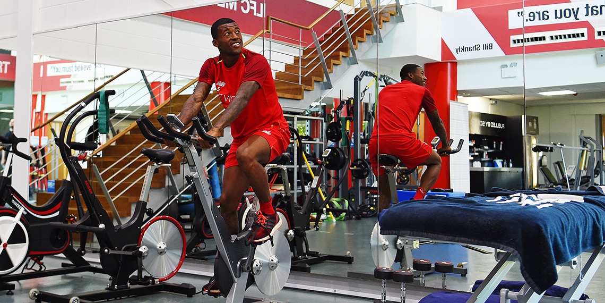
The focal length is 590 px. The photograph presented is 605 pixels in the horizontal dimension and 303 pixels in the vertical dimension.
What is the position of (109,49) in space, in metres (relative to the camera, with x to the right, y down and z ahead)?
(-2.08, -1.09, 6.29)

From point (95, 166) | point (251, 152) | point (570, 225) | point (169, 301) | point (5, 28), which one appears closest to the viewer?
point (570, 225)

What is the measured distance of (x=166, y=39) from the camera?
5688 mm

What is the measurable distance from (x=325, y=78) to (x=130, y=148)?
250 cm

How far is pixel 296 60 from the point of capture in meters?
5.04

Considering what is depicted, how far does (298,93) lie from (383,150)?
1.11 metres

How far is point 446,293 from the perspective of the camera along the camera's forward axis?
2.84 metres

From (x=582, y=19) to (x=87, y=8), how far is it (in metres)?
5.02

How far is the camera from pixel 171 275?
4352mm

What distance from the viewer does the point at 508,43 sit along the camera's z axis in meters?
3.90

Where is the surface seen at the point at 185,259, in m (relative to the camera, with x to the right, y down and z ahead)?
(-1.07, 0.99, 5.34)

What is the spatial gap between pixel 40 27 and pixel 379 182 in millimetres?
4782

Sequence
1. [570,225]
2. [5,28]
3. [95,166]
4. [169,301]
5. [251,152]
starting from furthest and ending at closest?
[5,28], [95,166], [169,301], [251,152], [570,225]

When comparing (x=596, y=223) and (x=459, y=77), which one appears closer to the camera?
(x=596, y=223)

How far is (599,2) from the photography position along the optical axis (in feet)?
11.8

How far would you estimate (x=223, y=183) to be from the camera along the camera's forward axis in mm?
3648

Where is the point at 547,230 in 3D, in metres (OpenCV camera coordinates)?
(0.81, 0.26, 1.92)

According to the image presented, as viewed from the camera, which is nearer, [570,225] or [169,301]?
[570,225]

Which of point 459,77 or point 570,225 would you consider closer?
point 570,225

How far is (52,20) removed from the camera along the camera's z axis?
674 cm

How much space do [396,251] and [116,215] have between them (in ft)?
7.80

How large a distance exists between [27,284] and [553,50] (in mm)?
4416

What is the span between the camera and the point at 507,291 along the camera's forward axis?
219 cm
